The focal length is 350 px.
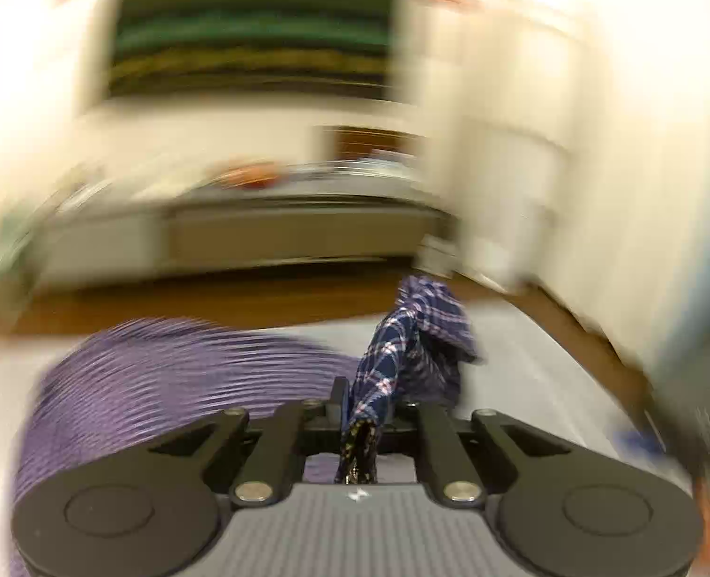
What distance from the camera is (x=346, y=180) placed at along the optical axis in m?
1.371

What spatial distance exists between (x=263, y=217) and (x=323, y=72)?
2.273 ft

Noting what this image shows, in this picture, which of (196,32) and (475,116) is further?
(475,116)

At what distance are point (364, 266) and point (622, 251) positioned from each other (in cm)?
119.2

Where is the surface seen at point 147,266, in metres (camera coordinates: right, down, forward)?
(-0.826, -0.098, 1.223)

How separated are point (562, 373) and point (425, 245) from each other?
1.228 metres

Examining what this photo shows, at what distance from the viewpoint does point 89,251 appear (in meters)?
1.102

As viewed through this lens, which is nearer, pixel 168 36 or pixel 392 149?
pixel 168 36

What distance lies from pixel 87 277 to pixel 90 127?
673mm

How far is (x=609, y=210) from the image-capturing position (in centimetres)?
122.5

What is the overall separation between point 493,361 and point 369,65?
1.408 meters

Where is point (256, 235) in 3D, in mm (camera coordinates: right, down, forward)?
(-378, -206, 1310)

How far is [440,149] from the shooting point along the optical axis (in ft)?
5.633

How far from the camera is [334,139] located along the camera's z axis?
1.500 m

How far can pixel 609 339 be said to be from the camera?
1.268 metres

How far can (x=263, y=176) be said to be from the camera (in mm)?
1282

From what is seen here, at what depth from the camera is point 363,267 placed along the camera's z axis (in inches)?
63.46

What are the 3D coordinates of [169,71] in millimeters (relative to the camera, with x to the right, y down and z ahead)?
(-750, -893, 1077)

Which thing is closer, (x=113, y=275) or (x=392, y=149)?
(x=113, y=275)

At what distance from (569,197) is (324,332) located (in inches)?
59.12

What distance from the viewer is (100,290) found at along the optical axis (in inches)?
48.50
